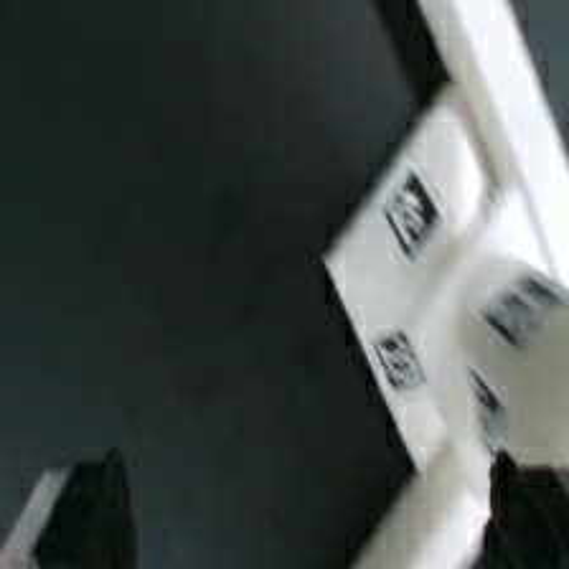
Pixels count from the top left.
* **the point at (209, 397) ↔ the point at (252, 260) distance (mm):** 50
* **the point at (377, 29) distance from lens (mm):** 210
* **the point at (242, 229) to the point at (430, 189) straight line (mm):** 98
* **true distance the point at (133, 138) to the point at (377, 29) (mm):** 129
